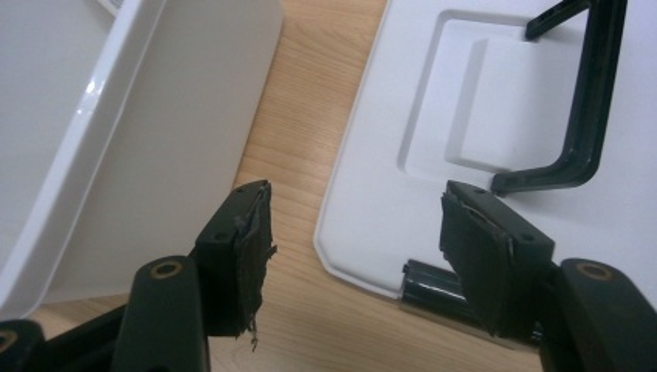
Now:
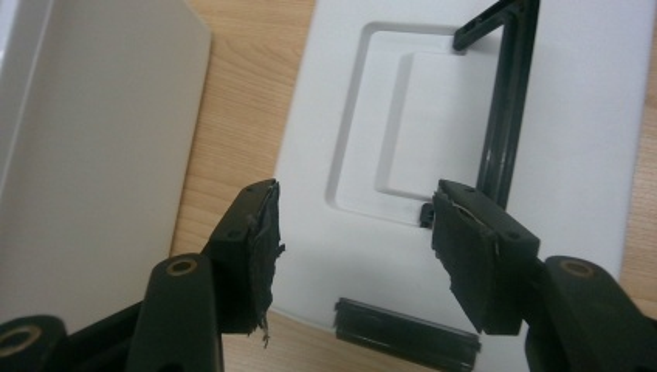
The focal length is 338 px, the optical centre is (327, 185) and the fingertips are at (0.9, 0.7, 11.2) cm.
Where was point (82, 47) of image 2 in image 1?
out of view
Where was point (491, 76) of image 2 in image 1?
[571, 63]
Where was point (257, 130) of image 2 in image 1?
[322, 106]
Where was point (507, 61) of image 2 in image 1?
[592, 48]
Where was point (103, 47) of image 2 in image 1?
out of view
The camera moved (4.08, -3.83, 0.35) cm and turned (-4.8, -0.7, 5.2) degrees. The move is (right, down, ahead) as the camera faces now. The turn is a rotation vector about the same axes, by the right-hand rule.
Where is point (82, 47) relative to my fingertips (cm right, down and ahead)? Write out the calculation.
In image 1: out of view, so can't triangulate
Estimated depth ~ 14.8 cm
Right of the camera ~ -10.9 cm
Down from the camera ~ -6.1 cm
From the fingertips = (right, down, depth) - fingertips = (-10.9, -6.1, 14.8) - (0.9, 0.7, 11.2) = (-11.8, -6.8, 3.6) cm
Would the fingertips close on that exact spot? no
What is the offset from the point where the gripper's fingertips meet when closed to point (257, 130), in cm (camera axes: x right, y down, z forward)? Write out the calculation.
In image 1: (322, 106)
Lens distortion: small
With the camera's turn undone = (322, 106) rotated by (4.8, 0.7, -5.2) degrees = (317, 76)
Shift in x = 317 - 257 = 60 px
Pixels from centre = 317 - 327 = -10 px
Depth = (focal length * move right - pixels from centre * move ahead) / shift = (338 * 4.08 - (-10) * 0.35) / 60 = (1379.04 - (-3.5)) / 60 = 1382.54 / 60 = 23.0 cm
Right of the camera = (x - centre x) * depth / focal length = (257 - 327) * 23.0 / 338 = -4.8 cm
Down from the camera = (y - centre y) * depth / focal length = (130 - 185) * 23.0 / 338 = -3.7 cm
From the fingertips = (right, down, depth) - fingertips = (-4.8, -3.7, 23.0) - (0.9, 0.7, 11.2) = (-5.7, -4.4, 11.8) cm
Would the fingertips close on that exact spot? no
